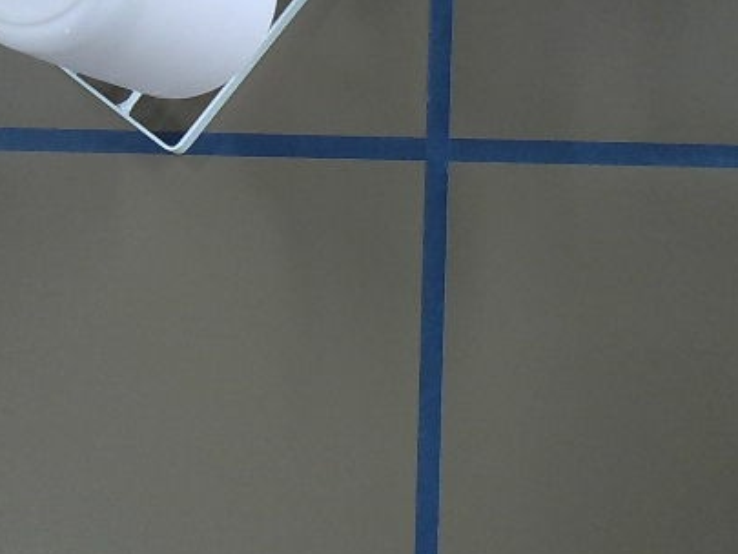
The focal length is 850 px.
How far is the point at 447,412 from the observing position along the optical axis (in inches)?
14.60

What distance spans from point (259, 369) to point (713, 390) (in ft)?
0.644

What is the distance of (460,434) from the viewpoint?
0.371 meters

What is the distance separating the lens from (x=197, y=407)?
0.370m

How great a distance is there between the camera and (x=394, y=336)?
36.9 centimetres

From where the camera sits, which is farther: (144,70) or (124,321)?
(124,321)

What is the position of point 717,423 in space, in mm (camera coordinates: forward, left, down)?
(372, -150, 63)

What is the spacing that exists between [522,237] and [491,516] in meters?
0.122

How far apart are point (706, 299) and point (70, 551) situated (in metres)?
0.298

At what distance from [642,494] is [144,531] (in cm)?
21.7

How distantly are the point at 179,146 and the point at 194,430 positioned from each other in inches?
4.87

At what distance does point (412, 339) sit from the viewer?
369 millimetres

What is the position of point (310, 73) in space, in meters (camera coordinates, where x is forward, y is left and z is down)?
(0.365, 0.025, -0.088)

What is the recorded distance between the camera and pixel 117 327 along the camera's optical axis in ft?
1.207

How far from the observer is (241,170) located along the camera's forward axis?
0.366 metres

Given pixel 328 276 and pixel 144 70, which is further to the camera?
pixel 328 276

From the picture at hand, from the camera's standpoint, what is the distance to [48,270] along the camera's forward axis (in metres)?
0.367

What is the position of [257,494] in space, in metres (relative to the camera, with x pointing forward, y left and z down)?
(0.371, 0.049, 0.095)

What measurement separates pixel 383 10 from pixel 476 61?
0.150ft

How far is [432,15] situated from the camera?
1.194 feet
